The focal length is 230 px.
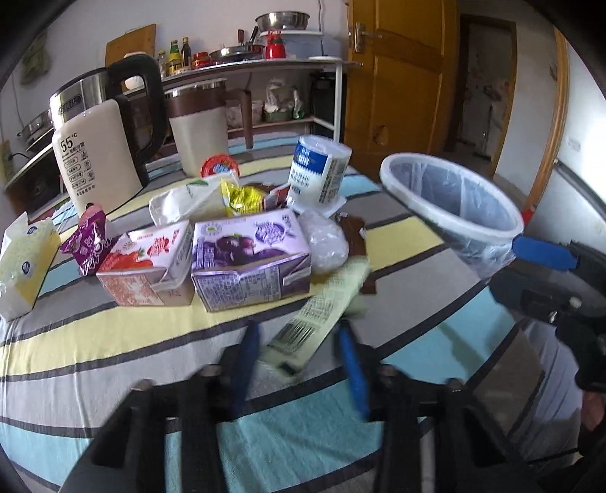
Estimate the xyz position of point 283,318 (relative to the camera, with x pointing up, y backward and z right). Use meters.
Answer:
(-0.033, -0.141, -0.010)

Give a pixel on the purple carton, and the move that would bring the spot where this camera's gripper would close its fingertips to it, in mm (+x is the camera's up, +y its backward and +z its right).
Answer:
(250, 258), offset (39, -1, -28)

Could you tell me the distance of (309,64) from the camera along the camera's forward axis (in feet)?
2.349

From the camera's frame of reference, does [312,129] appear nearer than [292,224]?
No

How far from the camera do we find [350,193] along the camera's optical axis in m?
0.250

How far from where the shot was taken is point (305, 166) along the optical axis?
18.5cm

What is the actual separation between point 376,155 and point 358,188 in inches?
45.78

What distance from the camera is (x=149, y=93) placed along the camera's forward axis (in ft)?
0.656

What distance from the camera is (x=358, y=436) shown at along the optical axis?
0.090m

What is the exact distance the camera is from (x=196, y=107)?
22.3cm

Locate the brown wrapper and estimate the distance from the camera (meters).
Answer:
(356, 243), 0.170 meters

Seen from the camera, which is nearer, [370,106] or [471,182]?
[471,182]

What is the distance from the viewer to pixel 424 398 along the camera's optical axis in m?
0.062

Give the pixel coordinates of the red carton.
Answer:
[152,266]

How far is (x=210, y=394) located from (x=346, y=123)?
1.279m

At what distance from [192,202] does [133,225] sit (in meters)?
0.112

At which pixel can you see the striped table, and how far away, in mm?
[114, 341], 121 mm

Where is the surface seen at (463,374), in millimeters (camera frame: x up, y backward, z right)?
(-68, -106, 101)

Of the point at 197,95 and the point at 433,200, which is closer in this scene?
the point at 197,95

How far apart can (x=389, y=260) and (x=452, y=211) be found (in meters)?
0.329

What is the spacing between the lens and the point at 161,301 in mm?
140

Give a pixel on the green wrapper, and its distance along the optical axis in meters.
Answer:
[322, 307], 0.126 meters
